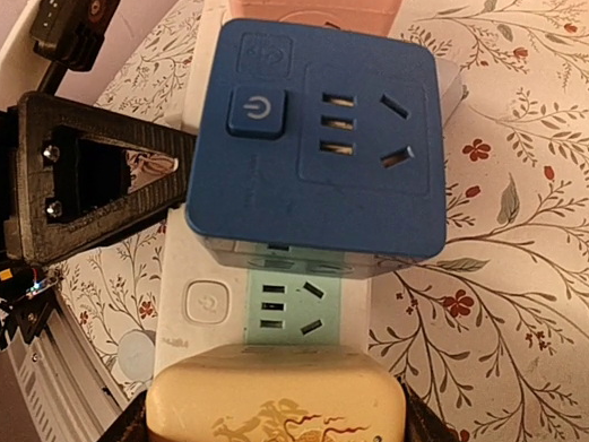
camera range to the strip at (202, 305):
132 mm
farther item, point (242, 153) vs point (294, 325):
Point (294, 325)
how much farther point (46, 193) is than point (403, 107):
36 mm
point (55, 294) depth:
370 mm
point (338, 275) z-depth:
122 mm
point (395, 53) depth value:
89 mm
